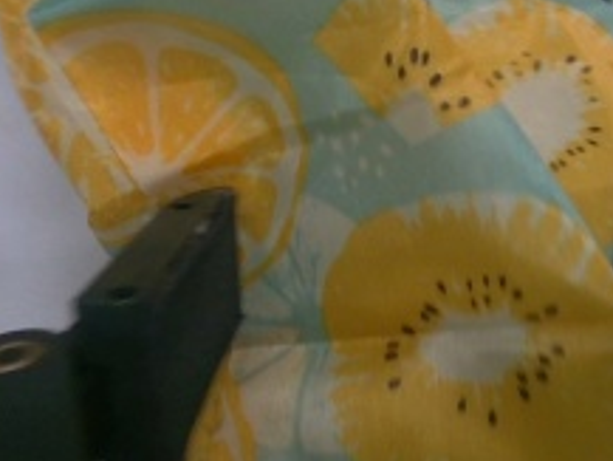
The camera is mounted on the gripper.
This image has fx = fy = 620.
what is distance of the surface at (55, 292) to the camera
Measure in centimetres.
Estimated at 12.6 centimetres.
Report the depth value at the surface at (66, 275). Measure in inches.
Approximately 5.0 inches.
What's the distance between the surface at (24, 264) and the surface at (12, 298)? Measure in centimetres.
Approximately 0.7 centimetres.
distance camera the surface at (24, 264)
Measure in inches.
Close to 5.0 inches.
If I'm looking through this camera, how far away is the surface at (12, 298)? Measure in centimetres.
12.5 centimetres from the camera.
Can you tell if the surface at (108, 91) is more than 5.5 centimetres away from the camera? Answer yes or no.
yes
